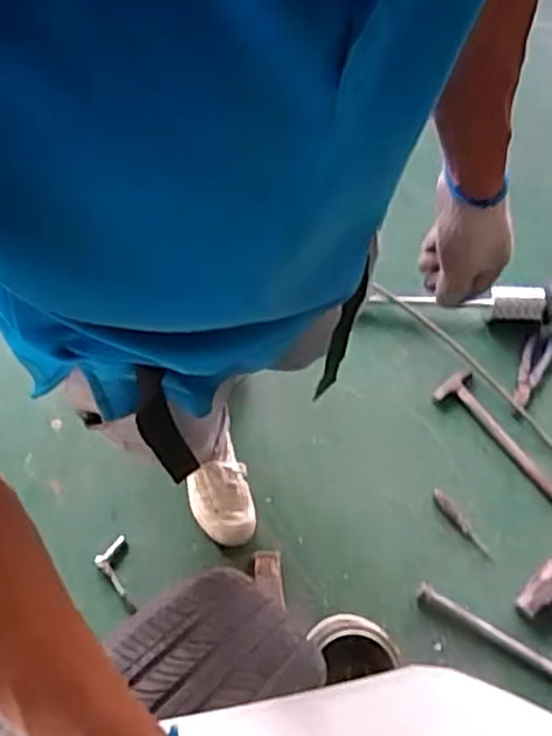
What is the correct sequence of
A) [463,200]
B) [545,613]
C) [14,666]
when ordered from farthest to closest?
[545,613] > [463,200] > [14,666]

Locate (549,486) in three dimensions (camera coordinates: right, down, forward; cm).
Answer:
(52.5, 22.8, 145.9)

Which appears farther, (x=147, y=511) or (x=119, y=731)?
(x=147, y=511)

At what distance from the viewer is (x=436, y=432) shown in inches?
58.16

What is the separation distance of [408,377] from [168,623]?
0.846 m

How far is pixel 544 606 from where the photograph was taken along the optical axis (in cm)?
135.8

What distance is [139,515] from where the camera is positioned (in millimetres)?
1387

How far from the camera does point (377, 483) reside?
4.757 ft

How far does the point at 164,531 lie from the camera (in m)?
1.381

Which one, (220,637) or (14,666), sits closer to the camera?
(14,666)

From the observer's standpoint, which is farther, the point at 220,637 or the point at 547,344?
the point at 547,344

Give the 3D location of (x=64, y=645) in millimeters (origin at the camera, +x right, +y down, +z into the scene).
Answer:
(-107, 141, 370)

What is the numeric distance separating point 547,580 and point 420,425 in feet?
1.194

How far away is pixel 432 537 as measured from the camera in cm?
140.4

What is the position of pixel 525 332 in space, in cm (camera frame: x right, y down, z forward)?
(49.7, -6.9, 152.5)

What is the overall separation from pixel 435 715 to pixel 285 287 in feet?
1.300

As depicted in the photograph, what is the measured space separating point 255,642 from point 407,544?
2.022 ft

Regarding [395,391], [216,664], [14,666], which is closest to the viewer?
[14,666]

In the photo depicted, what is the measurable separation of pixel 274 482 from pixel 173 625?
65.4cm

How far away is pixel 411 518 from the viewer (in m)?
1.418

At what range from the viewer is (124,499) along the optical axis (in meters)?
1.397

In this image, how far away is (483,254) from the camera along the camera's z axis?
26.96 inches

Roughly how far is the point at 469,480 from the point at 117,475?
67.3 cm
